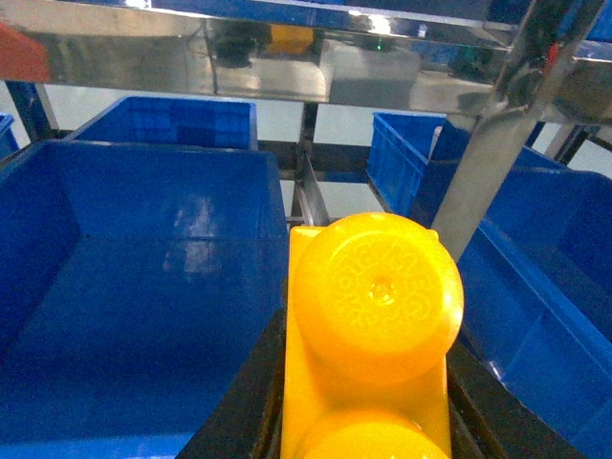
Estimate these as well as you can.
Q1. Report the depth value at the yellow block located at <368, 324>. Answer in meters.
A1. 0.062 m

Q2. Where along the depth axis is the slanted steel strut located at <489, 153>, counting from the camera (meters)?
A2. 0.239 m

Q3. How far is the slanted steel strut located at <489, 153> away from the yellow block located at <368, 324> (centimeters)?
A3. 21.4 cm

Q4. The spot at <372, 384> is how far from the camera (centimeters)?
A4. 6.9 cm

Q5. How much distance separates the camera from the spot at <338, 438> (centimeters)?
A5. 6.2 cm

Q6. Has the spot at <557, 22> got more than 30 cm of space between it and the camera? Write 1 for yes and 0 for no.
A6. 0

